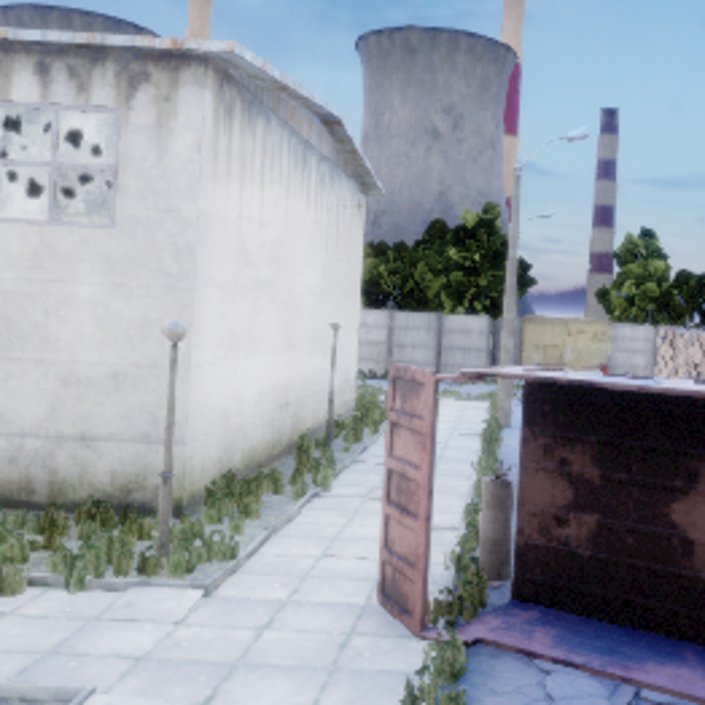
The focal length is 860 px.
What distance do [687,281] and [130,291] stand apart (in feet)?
159

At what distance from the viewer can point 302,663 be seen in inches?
374

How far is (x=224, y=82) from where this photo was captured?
16.3m

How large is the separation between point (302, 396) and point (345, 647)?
14.2m

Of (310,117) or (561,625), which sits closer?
(561,625)

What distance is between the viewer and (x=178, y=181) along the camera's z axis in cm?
1550

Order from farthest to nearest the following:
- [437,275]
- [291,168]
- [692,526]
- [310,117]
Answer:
1. [437,275]
2. [310,117]
3. [291,168]
4. [692,526]

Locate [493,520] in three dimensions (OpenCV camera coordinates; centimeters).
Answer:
(206, 238, 1216)

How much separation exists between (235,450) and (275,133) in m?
7.04

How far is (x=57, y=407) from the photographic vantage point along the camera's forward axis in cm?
1606

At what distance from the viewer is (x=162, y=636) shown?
33.9ft

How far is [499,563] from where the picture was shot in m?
12.2

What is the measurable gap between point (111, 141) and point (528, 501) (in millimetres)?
21308

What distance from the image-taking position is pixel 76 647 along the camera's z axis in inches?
396

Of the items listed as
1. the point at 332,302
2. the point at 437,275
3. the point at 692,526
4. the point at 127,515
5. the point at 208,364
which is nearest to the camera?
the point at 692,526

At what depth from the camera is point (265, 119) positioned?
61.9 ft

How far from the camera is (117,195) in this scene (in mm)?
15715

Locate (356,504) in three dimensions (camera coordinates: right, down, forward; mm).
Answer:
(194, 2912, 17023)

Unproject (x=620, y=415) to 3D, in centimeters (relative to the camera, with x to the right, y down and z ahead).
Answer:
(327, 77, 1008)

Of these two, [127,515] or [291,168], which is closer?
[127,515]

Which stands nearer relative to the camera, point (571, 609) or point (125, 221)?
point (571, 609)

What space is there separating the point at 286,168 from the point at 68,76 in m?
6.00

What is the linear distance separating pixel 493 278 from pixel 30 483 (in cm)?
3879
